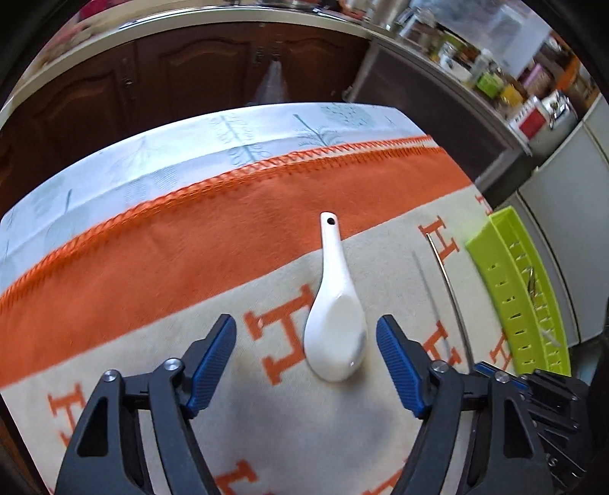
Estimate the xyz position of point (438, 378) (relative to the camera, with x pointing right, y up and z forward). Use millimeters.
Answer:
(48, -43, 65)

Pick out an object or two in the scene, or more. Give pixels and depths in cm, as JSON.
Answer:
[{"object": "white ceramic spoon", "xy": [337, 324], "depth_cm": 12.7}]

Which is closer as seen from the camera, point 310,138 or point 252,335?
point 252,335

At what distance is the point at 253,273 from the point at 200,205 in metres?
0.07

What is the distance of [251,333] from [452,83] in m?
0.74

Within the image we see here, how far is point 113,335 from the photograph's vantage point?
10.3 centimetres

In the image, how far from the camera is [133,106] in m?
0.38

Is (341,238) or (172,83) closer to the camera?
(341,238)

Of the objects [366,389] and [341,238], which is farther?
[341,238]

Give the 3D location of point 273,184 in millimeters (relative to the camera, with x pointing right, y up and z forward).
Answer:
(-24, 59, 178)

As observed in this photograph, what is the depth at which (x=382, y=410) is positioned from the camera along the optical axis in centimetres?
12.3

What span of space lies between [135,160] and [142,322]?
15.3 cm

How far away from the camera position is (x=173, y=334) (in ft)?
0.38

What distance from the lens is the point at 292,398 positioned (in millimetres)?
117

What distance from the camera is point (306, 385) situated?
0.400ft

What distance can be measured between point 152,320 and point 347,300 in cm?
11.6

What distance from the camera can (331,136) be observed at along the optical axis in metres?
0.24

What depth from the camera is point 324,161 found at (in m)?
0.20
